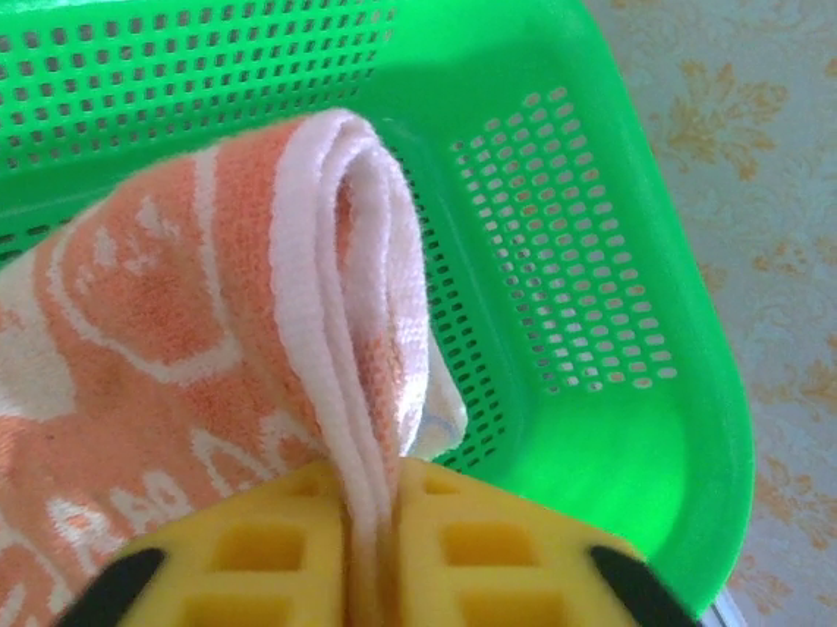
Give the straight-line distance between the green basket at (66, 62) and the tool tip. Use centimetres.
The gap is 15.7 cm.
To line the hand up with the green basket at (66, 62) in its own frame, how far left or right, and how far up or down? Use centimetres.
It's 9.4 cm to the left and 5.4 cm up.
